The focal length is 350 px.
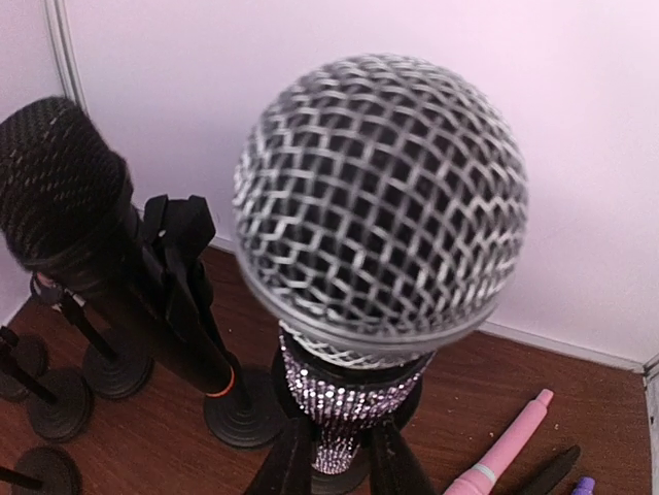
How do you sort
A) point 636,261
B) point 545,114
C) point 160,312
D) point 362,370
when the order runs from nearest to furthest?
point 362,370 → point 160,312 → point 545,114 → point 636,261

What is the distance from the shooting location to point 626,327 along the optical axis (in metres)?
0.434

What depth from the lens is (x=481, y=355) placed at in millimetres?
478

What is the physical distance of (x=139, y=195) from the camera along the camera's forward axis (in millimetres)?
628

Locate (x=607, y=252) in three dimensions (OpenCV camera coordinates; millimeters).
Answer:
(369, 9, 374)

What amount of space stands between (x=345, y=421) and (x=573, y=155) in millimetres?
387

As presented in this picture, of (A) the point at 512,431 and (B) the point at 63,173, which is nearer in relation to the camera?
(B) the point at 63,173

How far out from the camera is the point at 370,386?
0.065 metres

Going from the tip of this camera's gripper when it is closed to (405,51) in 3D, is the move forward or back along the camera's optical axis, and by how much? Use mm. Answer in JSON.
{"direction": "forward", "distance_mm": 228}

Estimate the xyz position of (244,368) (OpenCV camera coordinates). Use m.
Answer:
(-0.116, 0.159, 0.423)

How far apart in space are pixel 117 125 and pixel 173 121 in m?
0.147

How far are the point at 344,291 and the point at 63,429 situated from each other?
50.0 centimetres

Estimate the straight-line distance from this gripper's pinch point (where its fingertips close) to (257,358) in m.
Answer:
0.388

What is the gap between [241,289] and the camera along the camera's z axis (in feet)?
1.744

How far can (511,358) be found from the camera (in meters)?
0.475

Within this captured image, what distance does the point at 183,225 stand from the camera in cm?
16.9

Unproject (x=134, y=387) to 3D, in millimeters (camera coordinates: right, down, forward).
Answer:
(-264, 187, 382)

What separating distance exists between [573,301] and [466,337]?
180 millimetres

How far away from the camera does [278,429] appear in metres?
0.370

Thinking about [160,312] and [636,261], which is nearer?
[160,312]

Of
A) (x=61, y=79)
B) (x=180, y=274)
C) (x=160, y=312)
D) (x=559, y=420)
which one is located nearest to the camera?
(x=160, y=312)

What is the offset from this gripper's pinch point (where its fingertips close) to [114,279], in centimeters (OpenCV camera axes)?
(-7.6, -4.3, 1.0)

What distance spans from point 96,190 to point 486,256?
9.5 centimetres

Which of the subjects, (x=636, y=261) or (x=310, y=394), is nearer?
(x=310, y=394)

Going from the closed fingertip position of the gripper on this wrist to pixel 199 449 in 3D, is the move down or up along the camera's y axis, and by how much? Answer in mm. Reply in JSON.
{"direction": "down", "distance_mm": 192}

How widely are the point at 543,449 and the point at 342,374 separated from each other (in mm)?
494

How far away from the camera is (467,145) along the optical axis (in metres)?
0.042
